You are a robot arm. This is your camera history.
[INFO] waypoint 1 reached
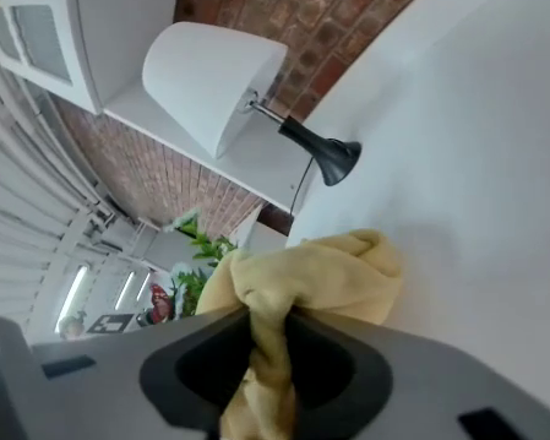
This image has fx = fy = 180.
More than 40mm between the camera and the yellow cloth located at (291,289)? Yes
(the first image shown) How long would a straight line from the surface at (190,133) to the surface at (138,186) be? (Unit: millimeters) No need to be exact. 1741mm
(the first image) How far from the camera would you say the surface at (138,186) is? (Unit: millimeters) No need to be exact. 1532mm
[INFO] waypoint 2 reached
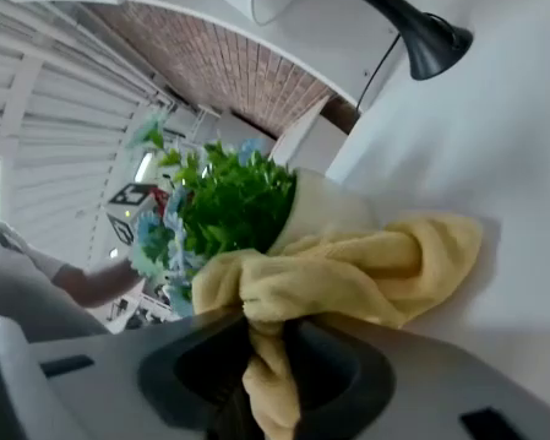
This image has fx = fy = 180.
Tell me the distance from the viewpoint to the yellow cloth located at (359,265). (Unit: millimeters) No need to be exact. 107mm
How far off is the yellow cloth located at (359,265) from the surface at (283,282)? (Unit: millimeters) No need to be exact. 49mm
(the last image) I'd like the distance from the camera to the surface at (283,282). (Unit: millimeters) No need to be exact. 94mm
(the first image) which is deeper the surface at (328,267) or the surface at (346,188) The surface at (346,188)
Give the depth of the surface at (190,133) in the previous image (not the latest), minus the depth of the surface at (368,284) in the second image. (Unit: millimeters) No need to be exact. 168mm
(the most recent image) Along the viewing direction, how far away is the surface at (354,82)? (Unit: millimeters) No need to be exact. 245mm
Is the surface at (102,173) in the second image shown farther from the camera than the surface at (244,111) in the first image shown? Yes
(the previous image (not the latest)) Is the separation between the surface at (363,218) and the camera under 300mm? Yes
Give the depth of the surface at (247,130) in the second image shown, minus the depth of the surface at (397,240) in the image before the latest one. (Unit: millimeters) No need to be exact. 2044mm
